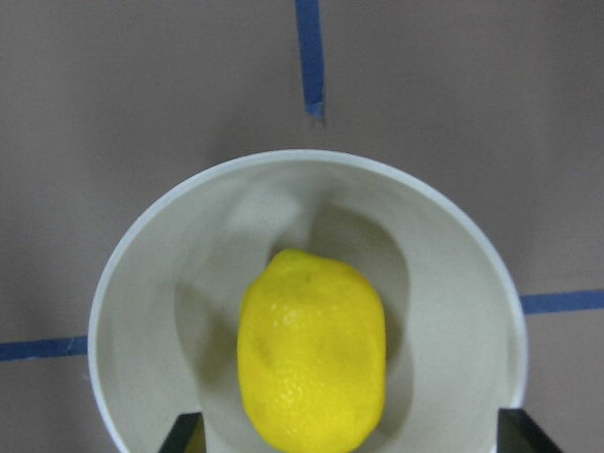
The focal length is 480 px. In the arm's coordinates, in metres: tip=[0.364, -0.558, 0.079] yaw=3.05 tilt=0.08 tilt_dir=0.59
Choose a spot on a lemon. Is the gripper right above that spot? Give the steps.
Lemon: at (311, 341)
Going straight down, the gripper lands at: (347, 400)
Error right in the image ≈ -0.012 m
Error up in the image ≈ 0.022 m
Image right, in the arm's axes = (cos(yaw), sin(yaw)) = (cos(3.05), sin(3.05)) = (-0.996, 0.091)
Image up, in the arm's axes = (-sin(yaw), cos(yaw)) = (-0.091, -0.996)
Move = error right × image right + error up × image up = -0.012 × (-0.996, 0.091) + 0.022 × (-0.091, -0.996) = (0.010, -0.023) m
New position = tip + move = (0.364, -0.558) + (0.010, -0.023) = (0.374, -0.581) m
Distance to move = √(0.010² + (-0.023)²) = 0.025 m
Lined up (within 0.02 m)? 0.025 ≥ 0.02, so no
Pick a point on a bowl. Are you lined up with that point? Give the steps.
Bowl: at (178, 274)
Going straight down, the gripper lands at: (347, 400)
Error right in the image ≈ -0.069 m
Error up in the image ≈ 0.041 m
Image right, in the arm's axes = (cos(yaw), sin(yaw)) = (cos(3.05), sin(3.05)) = (-0.996, 0.091)
Image up, in the arm's axes = (-sin(yaw), cos(yaw)) = (-0.091, -0.996)
Move = error right × image right + error up × image up = -0.069 × (-0.996, 0.091) + 0.041 × (-0.091, -0.996) = (0.065, -0.047) m
New position = tip + move = (0.364, -0.558) + (0.065, -0.047) = (0.429, -0.605) m
Distance to move = √(0.065² + (-0.047)²) = 0.080 m
Lined up (within 0.02 m)? 0.080 ≥ 0.02, so no
